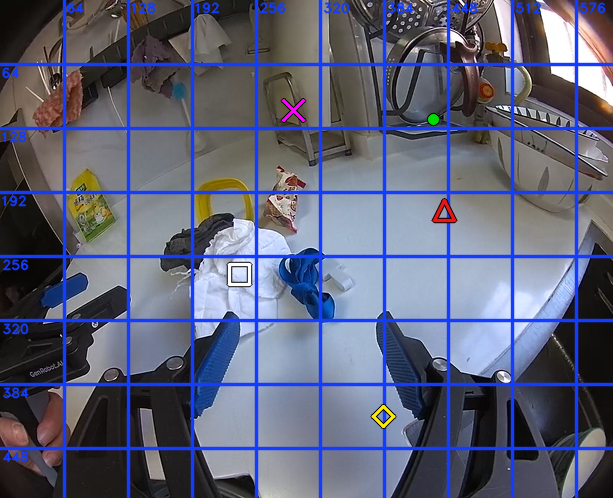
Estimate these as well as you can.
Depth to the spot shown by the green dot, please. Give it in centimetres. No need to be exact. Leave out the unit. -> 32
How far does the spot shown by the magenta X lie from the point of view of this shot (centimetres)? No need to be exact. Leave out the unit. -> 35
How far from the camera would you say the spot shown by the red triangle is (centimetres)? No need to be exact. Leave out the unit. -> 23
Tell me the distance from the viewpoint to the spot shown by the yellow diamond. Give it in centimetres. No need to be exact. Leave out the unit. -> 11
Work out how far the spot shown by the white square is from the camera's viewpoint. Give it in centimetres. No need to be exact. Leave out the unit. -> 17
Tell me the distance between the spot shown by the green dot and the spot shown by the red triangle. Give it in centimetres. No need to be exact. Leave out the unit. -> 23
